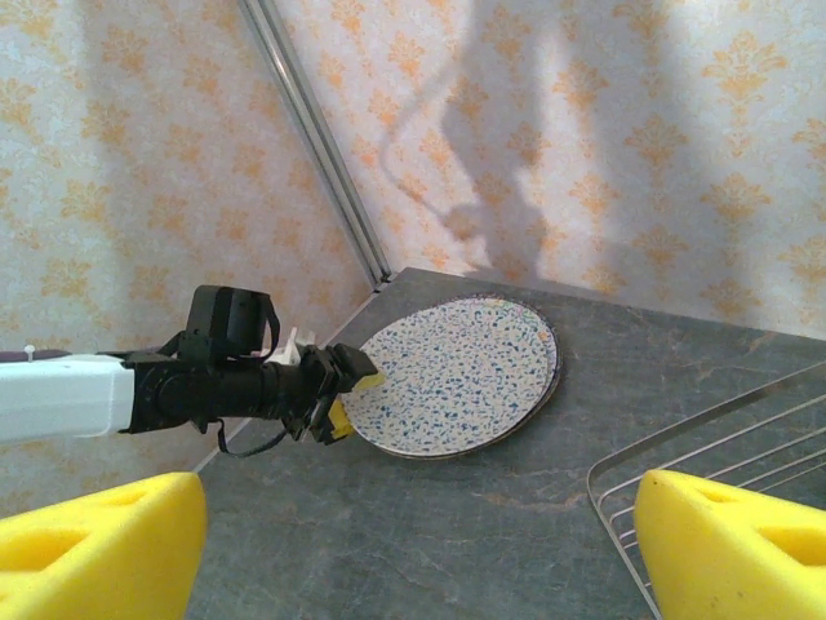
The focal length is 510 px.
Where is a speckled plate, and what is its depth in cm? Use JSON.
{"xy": [469, 364], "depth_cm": 62.4}
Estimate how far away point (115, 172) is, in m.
0.606
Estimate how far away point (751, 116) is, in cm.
43.4
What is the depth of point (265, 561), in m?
0.533
